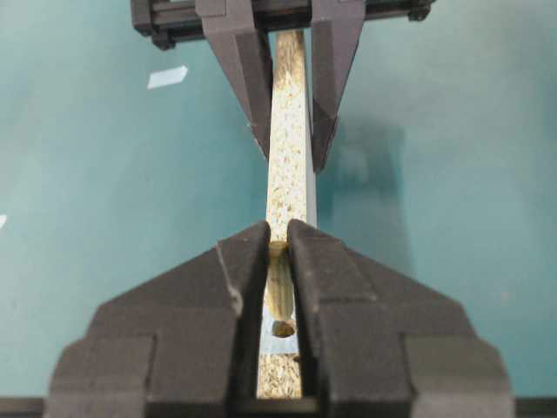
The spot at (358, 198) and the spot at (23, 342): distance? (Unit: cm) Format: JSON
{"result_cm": 17.6}
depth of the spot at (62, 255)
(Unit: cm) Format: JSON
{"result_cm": 30.4}
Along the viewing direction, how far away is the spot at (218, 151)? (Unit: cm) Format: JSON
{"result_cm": 33.8}
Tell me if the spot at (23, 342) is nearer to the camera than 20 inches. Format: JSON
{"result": true}
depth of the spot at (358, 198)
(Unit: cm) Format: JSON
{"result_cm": 28.7}
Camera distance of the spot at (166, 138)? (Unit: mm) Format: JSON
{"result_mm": 359}
